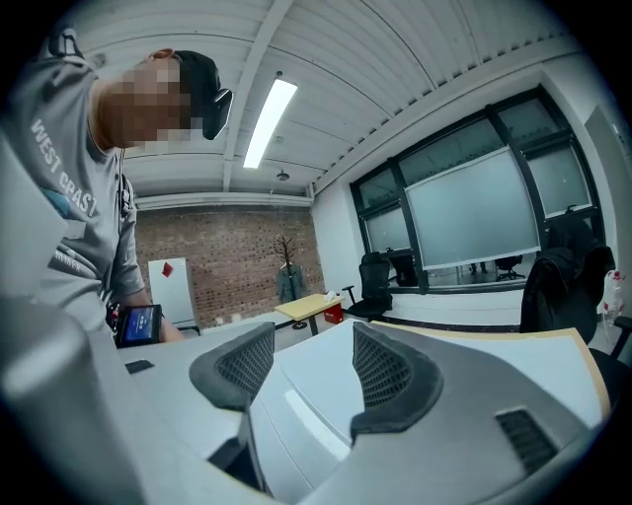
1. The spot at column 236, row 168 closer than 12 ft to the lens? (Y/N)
Y
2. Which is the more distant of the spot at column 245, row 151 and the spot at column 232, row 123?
the spot at column 245, row 151
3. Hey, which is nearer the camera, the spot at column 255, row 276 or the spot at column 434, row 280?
the spot at column 434, row 280
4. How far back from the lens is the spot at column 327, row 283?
12.0 ft
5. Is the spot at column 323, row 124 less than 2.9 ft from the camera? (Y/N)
N
